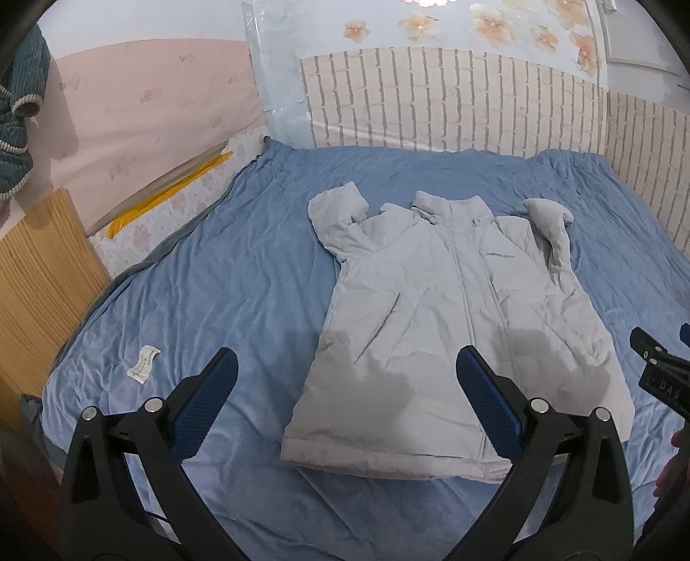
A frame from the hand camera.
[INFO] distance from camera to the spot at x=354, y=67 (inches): 42.5
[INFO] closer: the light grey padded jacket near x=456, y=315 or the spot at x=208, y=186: light grey padded jacket near x=456, y=315
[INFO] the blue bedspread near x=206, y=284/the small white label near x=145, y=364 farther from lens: blue bedspread
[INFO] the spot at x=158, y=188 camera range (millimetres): 699
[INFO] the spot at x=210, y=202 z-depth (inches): 38.4
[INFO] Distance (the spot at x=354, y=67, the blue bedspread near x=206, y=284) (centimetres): 127.6
